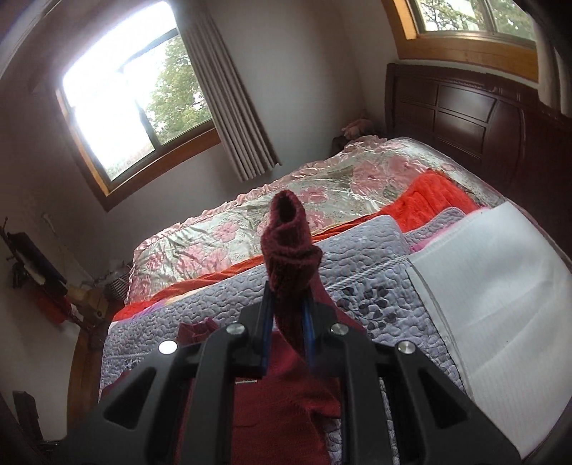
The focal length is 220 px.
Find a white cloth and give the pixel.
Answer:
[500,304]

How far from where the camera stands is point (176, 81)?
50.96 inches

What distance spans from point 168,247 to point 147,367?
4.436ft

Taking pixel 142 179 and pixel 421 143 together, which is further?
pixel 142 179

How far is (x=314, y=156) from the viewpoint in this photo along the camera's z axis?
5.431 feet

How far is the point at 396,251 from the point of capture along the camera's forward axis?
1.329 ft

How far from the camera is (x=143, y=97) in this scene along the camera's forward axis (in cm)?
128.2

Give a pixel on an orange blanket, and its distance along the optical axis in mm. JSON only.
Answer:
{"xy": [429, 200], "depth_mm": 605}

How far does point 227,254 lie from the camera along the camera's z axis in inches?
39.78

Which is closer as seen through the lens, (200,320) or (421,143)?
(200,320)

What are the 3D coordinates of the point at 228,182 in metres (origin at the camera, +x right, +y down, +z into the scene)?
(-0.470, -0.422, 1.757)

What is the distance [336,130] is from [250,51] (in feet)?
3.00

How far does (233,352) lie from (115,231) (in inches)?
95.56

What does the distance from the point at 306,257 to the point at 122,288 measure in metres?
2.56

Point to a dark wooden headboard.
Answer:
(464, 114)

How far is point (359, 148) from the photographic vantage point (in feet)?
3.83

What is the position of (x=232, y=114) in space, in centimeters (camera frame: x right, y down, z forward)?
(-36.4, -82.3, 133.5)

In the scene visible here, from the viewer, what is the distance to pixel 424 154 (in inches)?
30.47

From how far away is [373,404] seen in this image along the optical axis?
4.3cm

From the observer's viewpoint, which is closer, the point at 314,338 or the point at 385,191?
the point at 314,338
